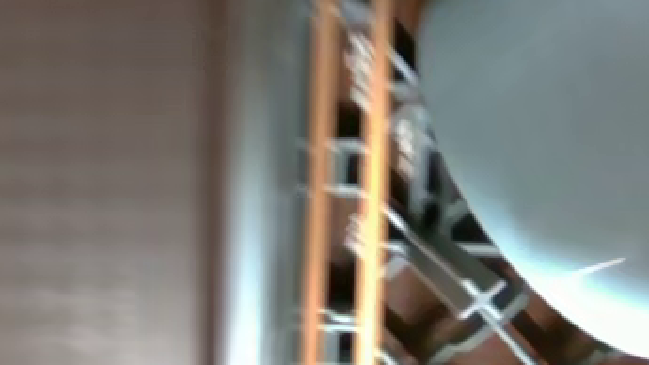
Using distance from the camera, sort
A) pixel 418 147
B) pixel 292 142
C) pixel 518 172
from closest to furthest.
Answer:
pixel 518 172 → pixel 292 142 → pixel 418 147

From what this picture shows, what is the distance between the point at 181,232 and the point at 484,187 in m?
0.132

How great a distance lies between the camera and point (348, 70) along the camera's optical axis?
0.743ft

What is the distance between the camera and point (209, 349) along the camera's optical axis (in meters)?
0.236

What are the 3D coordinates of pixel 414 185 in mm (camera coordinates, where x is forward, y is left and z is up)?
(225, -32, -1)

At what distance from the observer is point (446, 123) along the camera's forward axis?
14.4cm

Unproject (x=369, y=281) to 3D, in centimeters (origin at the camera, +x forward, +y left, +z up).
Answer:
(22.5, -1.6, -3.6)

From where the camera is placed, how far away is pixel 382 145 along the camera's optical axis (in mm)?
223

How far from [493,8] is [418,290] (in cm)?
12.2

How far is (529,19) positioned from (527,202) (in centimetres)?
3.9

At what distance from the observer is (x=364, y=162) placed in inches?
8.81

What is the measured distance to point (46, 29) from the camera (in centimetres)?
22.6

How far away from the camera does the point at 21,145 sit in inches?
9.01

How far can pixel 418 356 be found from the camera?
0.237 metres

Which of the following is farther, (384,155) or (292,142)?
(384,155)

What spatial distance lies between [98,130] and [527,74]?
6.28 inches

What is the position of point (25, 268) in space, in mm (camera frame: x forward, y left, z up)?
(232, 121, -34)

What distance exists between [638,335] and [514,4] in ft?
0.257

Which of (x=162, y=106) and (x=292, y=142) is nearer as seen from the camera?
(x=292, y=142)

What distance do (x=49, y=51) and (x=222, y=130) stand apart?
0.074 meters

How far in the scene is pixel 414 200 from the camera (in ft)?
0.739

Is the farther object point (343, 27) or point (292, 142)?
point (343, 27)

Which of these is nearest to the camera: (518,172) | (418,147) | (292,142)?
(518,172)
